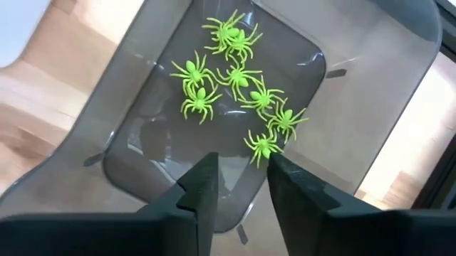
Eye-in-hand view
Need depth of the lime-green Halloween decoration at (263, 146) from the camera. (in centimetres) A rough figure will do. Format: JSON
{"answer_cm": 18}
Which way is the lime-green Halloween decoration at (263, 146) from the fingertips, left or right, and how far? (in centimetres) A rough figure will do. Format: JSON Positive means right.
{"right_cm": 2}
